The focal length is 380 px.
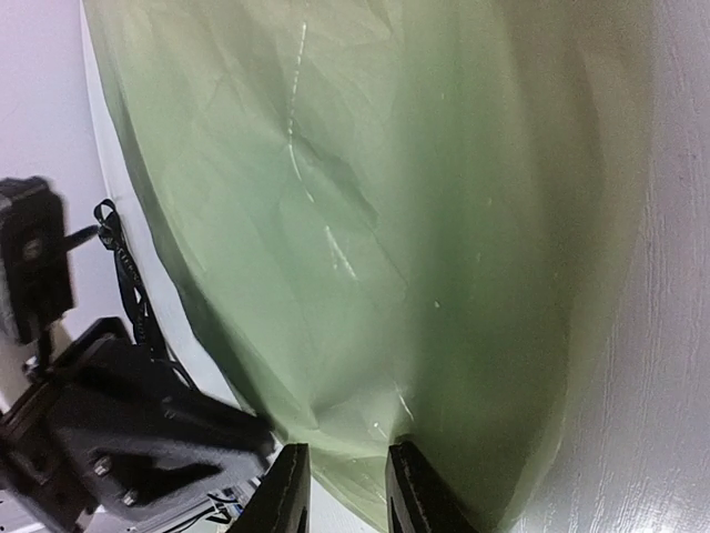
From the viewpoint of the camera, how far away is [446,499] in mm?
65

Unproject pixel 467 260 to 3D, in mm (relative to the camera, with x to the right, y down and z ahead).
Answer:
(21, -1, 64)

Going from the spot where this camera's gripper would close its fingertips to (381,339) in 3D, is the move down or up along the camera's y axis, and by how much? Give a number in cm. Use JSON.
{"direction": "up", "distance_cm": 3.4}

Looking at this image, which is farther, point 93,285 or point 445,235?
point 93,285

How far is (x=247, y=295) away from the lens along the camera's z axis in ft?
0.460

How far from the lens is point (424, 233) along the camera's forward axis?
2.73 inches

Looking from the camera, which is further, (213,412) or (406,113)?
(213,412)

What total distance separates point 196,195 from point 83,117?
1.817ft

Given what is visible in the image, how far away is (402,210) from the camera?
2.81 inches

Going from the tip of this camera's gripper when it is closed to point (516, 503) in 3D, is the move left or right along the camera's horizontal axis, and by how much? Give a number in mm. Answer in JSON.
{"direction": "right", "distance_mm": 35}

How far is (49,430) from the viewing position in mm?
102

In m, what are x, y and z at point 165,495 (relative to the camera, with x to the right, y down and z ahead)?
(-0.073, 0.091, 0.123)

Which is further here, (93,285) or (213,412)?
(93,285)

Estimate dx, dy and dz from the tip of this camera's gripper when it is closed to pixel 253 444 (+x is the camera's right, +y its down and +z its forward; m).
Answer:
(-0.035, 0.010, 0.027)

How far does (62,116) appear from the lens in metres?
0.477

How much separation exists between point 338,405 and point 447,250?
2.68 inches

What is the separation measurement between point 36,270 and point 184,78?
94 mm

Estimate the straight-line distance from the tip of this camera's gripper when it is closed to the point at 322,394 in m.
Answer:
0.029

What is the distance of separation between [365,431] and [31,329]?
12.4 centimetres

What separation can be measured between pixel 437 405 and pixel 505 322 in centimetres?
2.9

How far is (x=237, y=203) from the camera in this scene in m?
0.123

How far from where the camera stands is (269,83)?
89mm

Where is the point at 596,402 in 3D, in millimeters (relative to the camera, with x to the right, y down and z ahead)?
(39, 21, 48)

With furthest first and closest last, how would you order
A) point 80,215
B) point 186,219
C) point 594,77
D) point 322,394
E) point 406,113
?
point 80,215
point 186,219
point 322,394
point 406,113
point 594,77

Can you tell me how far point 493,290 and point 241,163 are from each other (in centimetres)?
8.6

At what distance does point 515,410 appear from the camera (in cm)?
6.3

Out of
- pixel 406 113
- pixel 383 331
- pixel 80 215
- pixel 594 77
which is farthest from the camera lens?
pixel 80 215
